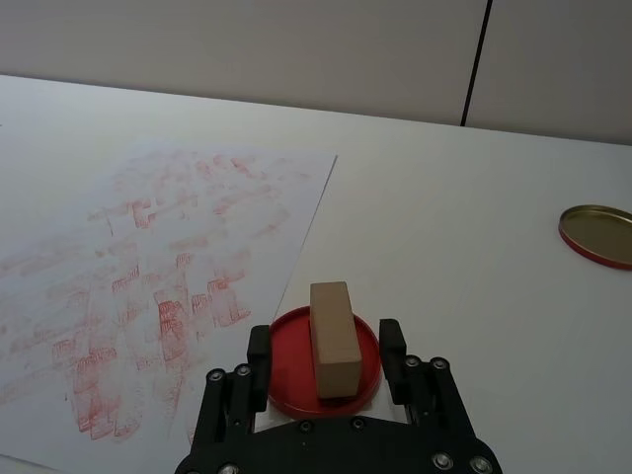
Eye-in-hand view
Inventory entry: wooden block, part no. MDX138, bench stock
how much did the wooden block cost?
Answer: The photo doesn't show what the block cost, so I can't tell.
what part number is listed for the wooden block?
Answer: The listed part number is MDX138.
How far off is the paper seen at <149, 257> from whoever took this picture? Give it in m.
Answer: 0.274 meters
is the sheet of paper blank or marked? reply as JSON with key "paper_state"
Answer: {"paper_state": "marked"}
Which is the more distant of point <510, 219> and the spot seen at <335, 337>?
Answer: Point <510, 219>
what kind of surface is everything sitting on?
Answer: a plain white tabletop
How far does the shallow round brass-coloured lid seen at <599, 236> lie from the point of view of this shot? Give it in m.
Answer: 0.276 meters
